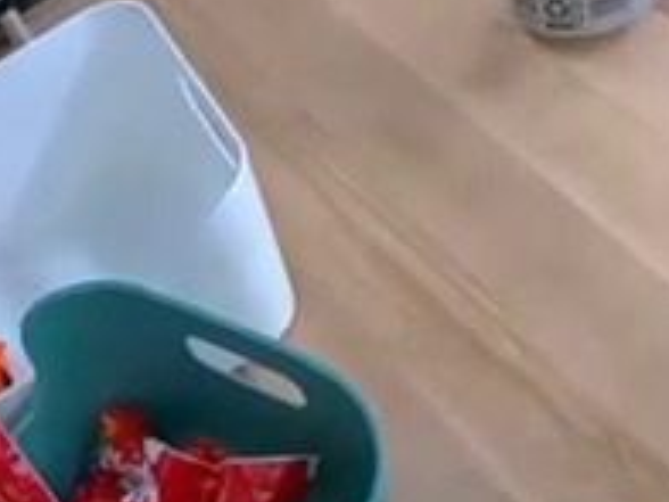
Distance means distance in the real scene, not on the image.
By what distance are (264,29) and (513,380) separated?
243mm

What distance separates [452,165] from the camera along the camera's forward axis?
45.3cm

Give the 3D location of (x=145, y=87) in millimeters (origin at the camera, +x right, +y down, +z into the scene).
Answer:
(-77, -65, 454)

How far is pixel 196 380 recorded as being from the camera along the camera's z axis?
35.5 cm

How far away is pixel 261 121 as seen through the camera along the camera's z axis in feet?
1.651

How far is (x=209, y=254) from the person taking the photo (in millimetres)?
366

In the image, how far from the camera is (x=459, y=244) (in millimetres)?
426

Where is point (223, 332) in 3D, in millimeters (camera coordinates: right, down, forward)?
(-33, 25, 327)

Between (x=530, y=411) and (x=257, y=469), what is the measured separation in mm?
100

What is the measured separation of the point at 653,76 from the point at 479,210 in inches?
3.49

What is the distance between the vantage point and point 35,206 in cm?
47.9

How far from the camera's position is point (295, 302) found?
0.429 metres

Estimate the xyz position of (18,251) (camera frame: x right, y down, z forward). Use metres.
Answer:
(-0.139, 0.001, 0.483)

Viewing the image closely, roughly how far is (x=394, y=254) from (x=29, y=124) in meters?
0.161

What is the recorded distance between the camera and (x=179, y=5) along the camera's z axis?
580 mm

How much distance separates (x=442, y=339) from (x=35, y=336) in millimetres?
143

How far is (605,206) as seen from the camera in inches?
16.47

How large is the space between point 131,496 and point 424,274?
143 mm
